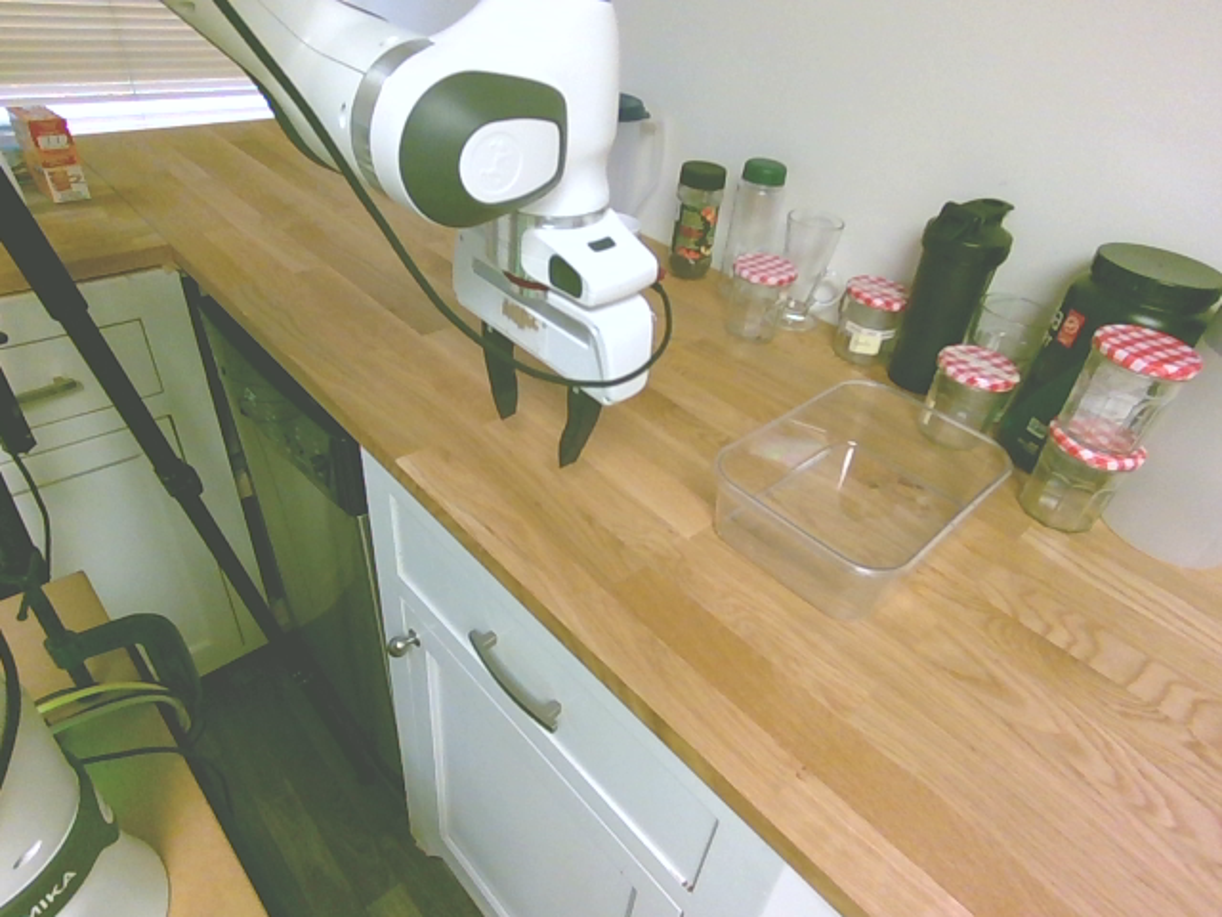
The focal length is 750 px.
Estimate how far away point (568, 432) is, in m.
0.609
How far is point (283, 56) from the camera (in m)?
0.423
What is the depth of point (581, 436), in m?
0.615
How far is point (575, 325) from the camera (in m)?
0.539
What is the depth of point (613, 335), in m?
0.506
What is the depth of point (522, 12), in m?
0.413
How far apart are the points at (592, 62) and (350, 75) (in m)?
0.138
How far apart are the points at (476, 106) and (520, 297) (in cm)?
19.3
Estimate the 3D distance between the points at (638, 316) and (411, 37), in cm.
21.4
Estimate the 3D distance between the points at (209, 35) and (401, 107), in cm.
11.2
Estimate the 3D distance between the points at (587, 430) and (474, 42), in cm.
29.8
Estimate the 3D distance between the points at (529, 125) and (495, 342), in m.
0.244
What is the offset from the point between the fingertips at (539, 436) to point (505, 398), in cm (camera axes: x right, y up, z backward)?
-3.1, 3.4, -0.2
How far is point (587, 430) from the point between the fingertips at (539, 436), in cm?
6.6
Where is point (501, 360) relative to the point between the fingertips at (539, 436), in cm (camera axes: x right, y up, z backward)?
-3.0, 6.4, 2.5
